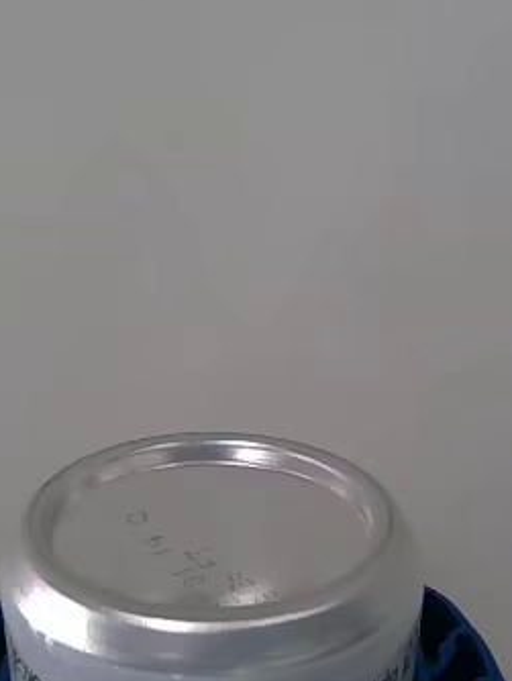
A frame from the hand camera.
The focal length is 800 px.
How far away does the point at x=78, y=137 sit from the point where this was shot?
About 228 mm
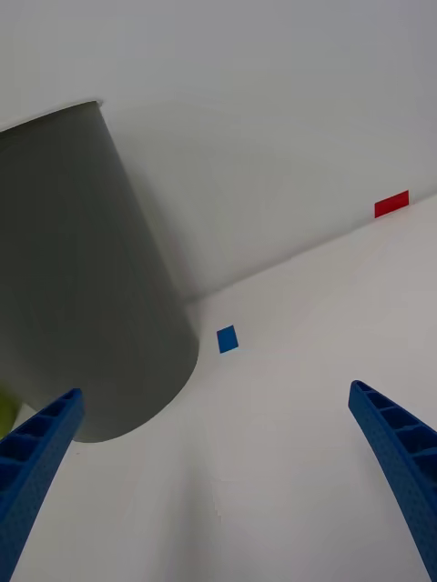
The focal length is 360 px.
How far away does the point at x=398, y=299 sit from the point where this was shot?
About 304 mm
